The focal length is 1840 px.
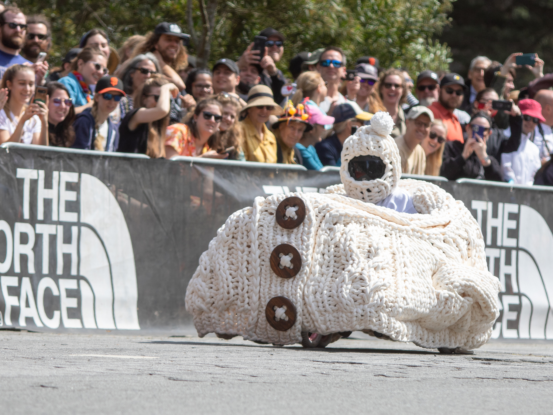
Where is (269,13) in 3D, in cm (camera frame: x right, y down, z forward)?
(-11, -319, 3025)

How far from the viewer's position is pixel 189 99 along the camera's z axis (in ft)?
64.2

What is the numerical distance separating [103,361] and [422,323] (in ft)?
12.8

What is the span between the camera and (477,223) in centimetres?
1493

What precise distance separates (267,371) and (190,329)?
674 cm

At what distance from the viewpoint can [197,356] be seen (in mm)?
11049

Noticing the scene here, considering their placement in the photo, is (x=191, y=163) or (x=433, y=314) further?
(x=191, y=163)

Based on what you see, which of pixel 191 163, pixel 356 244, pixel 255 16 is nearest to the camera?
pixel 356 244

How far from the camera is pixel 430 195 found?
14.3m

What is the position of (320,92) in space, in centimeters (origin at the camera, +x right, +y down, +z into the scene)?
(48, -126, 2020)

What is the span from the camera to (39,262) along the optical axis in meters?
14.8

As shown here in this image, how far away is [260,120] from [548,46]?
122 ft

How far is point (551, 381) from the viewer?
385 inches

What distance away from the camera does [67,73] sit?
19353 mm

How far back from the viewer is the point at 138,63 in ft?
61.6

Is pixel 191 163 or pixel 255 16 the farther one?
pixel 255 16

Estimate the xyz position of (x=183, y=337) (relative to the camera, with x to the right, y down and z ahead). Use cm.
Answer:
(-81, 112, 1593)

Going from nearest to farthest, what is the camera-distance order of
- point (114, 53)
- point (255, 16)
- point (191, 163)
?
1. point (191, 163)
2. point (114, 53)
3. point (255, 16)

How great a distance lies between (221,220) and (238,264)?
298cm

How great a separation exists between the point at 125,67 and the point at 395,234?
638 cm

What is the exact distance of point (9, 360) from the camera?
9779 millimetres

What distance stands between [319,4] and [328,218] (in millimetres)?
17121

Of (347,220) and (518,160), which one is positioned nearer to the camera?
(347,220)
